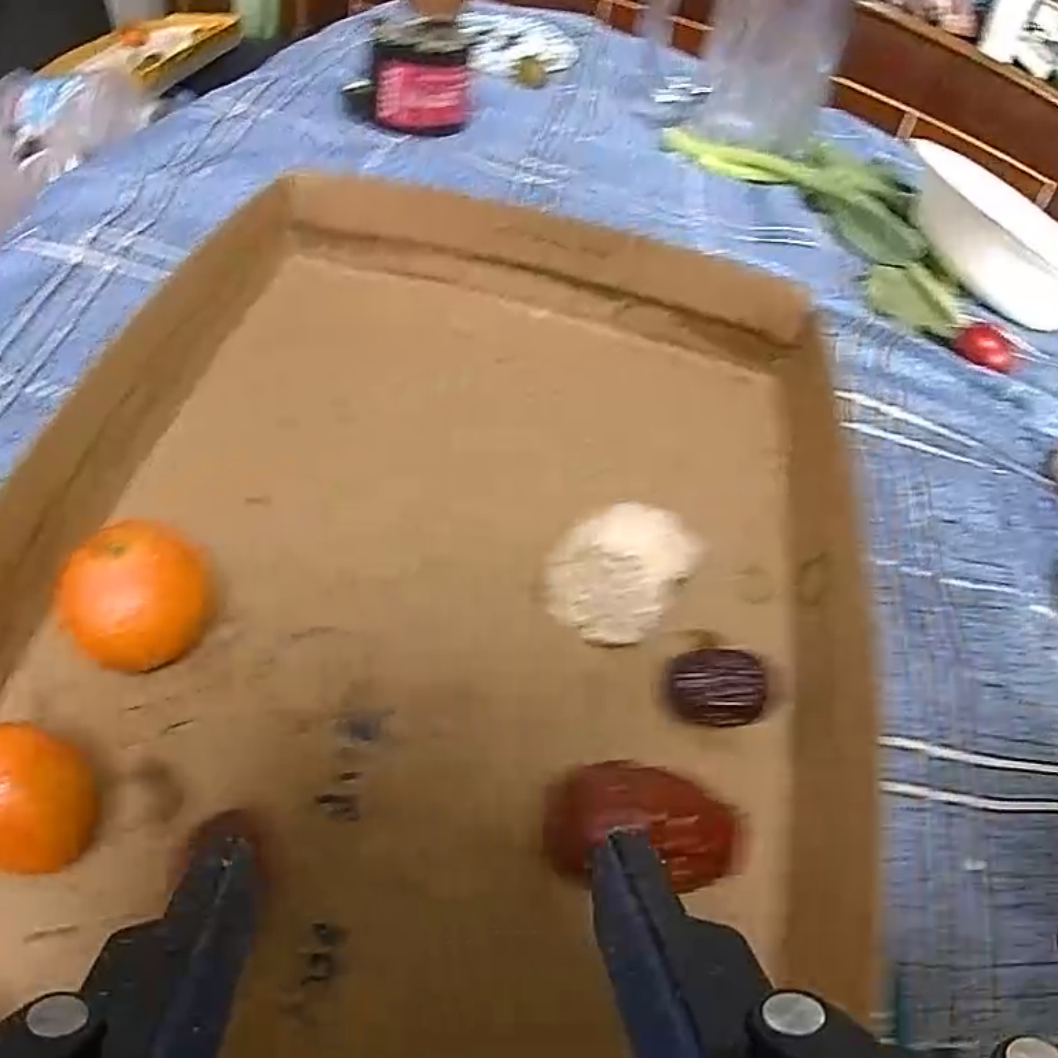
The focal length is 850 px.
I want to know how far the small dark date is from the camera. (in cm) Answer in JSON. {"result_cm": 19.8}
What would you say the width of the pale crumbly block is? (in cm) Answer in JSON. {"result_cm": 3.1}
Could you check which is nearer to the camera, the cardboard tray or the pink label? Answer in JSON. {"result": "cardboard tray"}
